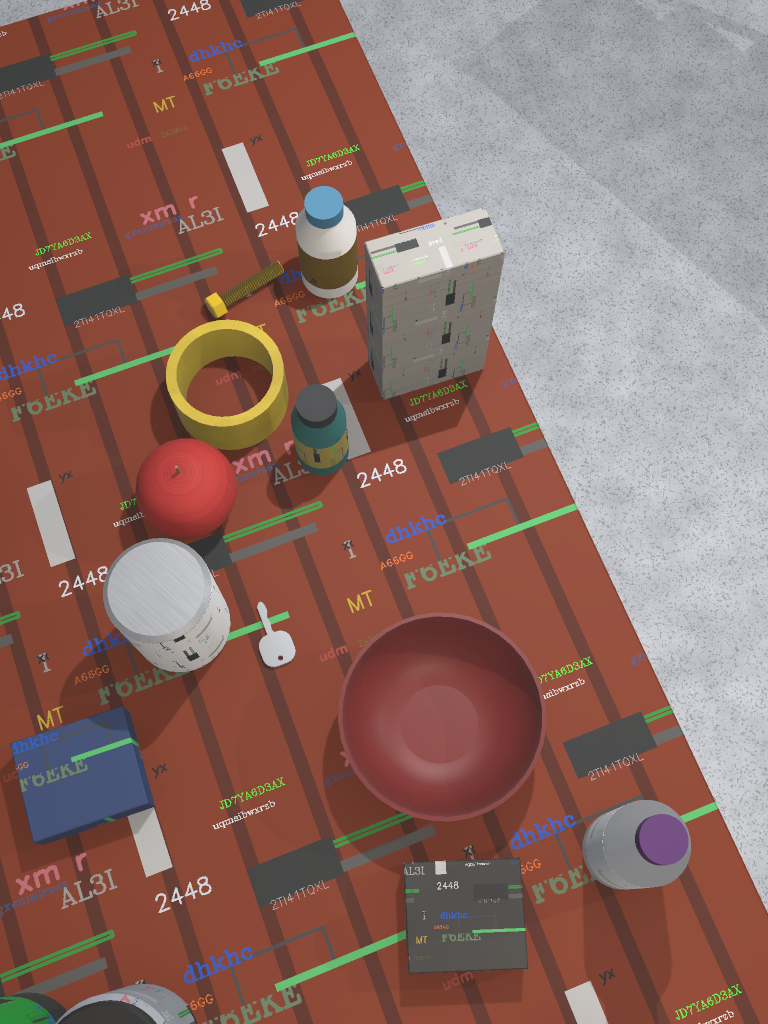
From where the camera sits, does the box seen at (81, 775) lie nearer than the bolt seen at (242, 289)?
yes
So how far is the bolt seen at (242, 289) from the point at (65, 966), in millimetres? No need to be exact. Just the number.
539
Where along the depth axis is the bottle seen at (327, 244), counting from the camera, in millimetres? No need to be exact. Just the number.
907
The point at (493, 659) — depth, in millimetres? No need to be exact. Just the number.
857
